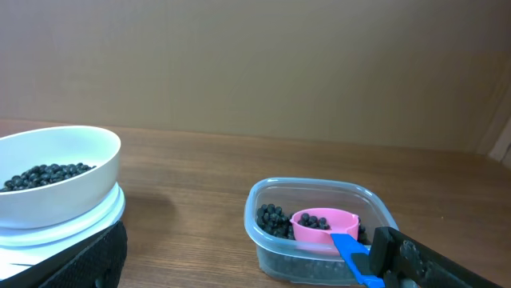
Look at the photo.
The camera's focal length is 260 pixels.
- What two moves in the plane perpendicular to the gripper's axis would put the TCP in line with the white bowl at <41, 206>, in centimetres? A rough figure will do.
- left: 21 centimetres, then down: 9 centimetres
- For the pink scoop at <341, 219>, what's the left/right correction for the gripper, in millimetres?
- right: 108 millimetres
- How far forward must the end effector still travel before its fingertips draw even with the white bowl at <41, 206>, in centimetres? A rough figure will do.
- around 14 centimetres
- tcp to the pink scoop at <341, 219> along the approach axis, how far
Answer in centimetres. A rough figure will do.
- around 18 centimetres
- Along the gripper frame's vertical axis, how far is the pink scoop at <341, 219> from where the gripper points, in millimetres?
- down: 147 millimetres
